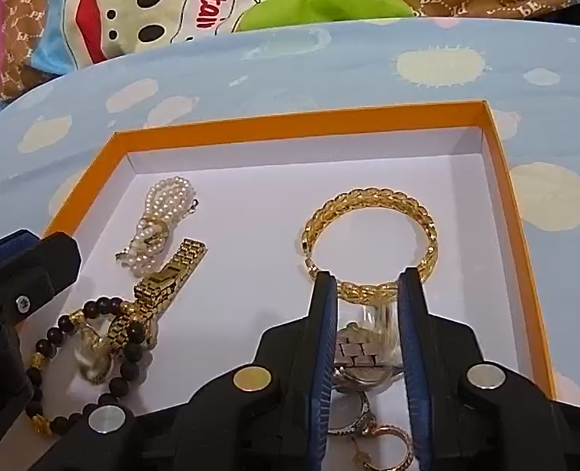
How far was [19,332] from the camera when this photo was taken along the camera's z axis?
202 mm

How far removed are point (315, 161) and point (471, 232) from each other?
0.295ft

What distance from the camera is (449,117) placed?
0.212 meters

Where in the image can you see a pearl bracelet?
(156, 218)

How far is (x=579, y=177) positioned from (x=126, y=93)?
33.0 centimetres

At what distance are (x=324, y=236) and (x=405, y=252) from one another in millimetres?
37

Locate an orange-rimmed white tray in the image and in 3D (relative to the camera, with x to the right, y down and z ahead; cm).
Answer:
(286,121), at (-0.2, -5.7, 23.3)

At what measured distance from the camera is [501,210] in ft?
0.586

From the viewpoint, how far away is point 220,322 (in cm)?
19.1

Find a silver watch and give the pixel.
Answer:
(364, 357)

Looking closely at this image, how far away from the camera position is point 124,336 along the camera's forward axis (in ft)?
0.609

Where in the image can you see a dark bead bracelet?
[87, 376]

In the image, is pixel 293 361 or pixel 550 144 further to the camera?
pixel 550 144

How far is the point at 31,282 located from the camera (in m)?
0.132

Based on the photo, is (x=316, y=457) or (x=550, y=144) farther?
(x=550, y=144)

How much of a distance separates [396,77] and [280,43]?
0.110 metres

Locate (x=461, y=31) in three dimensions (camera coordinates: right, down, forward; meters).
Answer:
(0.127, -0.153, 0.319)

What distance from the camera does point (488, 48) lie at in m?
0.298

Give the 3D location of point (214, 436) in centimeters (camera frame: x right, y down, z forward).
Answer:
(-1.2, 3.1, 6.9)

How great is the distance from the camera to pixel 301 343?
9.3cm

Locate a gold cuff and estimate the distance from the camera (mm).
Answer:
[372, 245], 199 mm

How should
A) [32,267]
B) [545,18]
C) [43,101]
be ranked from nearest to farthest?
1. [32,267]
2. [545,18]
3. [43,101]

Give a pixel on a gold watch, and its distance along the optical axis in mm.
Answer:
(150, 299), 196 mm
